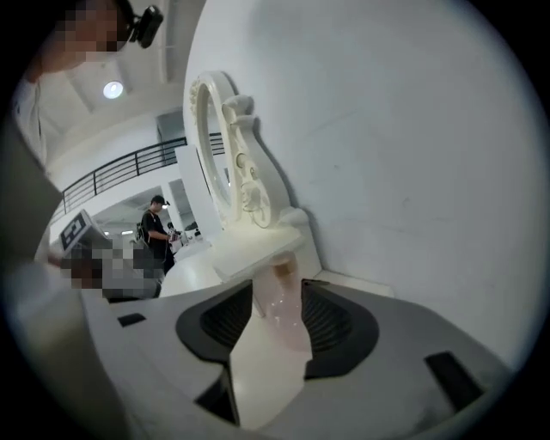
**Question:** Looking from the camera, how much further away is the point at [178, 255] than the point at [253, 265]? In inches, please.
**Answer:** 40.6

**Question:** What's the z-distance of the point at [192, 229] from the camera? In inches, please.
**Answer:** 95.5

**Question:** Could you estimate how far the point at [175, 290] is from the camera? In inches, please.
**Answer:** 13.9

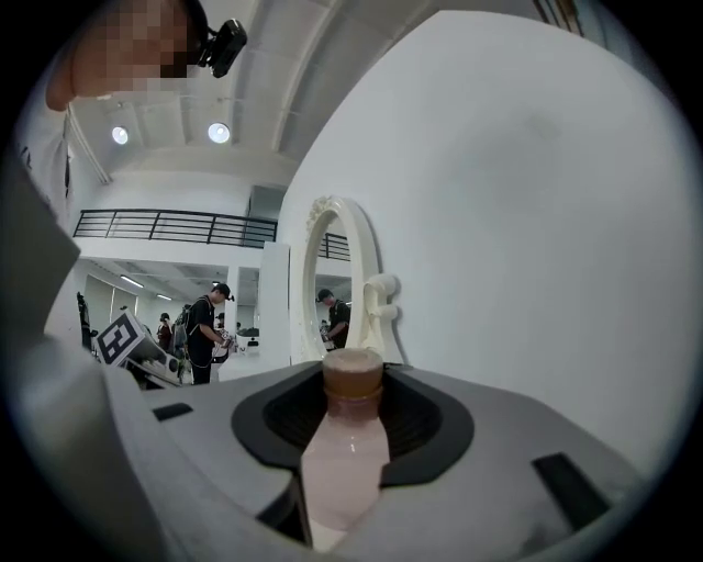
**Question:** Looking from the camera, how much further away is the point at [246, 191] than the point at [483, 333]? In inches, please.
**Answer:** 148.8

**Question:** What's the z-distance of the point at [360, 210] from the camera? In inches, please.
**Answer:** 19.1

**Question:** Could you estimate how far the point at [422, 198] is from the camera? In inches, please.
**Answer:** 11.5

